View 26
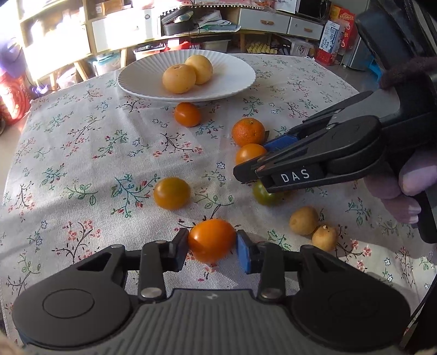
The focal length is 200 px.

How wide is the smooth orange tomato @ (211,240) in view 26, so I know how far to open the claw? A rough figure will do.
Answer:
~3 centimetres.
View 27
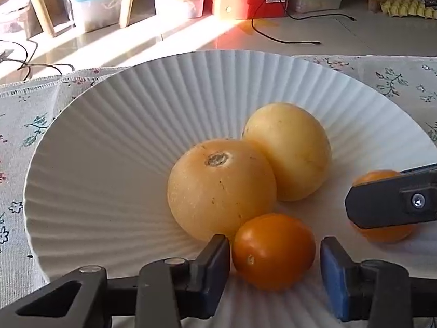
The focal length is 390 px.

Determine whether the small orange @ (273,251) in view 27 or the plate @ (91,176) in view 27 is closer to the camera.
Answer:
The small orange.
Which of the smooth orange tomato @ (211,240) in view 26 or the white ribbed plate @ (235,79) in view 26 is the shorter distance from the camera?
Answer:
The smooth orange tomato.
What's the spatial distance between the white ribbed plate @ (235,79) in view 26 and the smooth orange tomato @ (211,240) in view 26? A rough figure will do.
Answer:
~26 centimetres.
